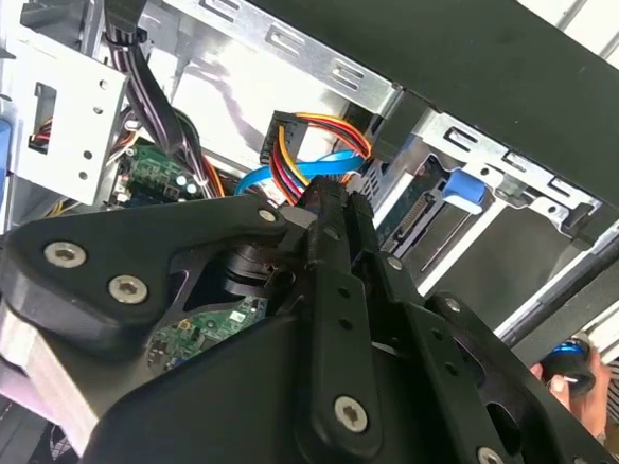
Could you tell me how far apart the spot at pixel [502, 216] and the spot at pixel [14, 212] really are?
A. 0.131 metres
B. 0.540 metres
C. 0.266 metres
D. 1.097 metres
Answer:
C
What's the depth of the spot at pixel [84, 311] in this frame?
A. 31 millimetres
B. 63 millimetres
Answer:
B
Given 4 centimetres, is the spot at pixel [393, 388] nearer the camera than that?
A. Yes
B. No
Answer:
B
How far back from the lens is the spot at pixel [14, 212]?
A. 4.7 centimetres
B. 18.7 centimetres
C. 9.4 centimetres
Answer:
B
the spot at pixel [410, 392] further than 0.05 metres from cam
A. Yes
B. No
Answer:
A
